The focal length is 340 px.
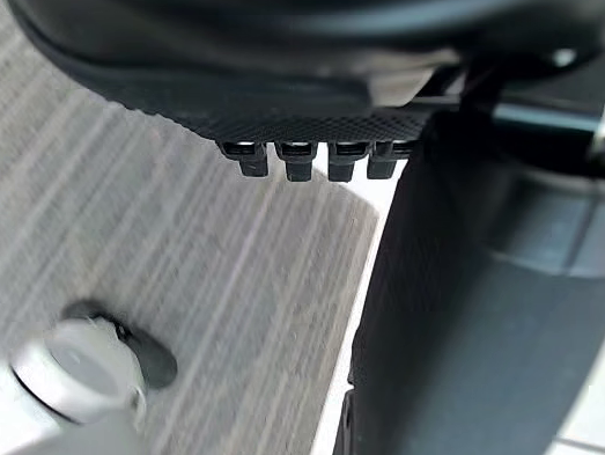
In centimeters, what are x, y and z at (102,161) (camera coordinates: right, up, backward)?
(-33.7, 11.2, -60.0)

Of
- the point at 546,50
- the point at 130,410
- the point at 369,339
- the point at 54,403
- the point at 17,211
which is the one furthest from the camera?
the point at 17,211

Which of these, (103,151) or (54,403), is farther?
(103,151)

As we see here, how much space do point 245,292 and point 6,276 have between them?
0.362 meters

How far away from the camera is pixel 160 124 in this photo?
0.659 metres

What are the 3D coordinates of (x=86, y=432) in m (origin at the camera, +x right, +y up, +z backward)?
(-0.145, -0.138, -0.233)

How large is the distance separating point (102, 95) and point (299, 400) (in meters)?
0.711

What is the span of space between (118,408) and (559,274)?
1.027ft

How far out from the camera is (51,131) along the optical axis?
573 mm

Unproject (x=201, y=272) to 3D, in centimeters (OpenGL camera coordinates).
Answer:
(-18.3, -8.2, -63.9)

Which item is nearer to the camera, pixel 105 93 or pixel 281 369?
pixel 105 93

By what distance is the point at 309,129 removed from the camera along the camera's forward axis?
78 millimetres

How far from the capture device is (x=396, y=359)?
2.38 inches

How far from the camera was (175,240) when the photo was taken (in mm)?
628

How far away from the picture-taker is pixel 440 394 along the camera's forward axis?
0.180ft

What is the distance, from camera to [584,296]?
0.046 m

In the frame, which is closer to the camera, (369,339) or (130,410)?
(369,339)

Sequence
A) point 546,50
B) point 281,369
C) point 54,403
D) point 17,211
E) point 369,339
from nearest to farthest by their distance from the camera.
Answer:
point 546,50 < point 369,339 < point 54,403 < point 17,211 < point 281,369

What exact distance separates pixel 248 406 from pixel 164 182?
0.436 m

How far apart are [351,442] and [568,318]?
5.1cm

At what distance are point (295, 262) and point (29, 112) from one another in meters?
0.518

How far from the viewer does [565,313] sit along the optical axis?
4.7 cm

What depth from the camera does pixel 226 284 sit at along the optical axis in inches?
25.80
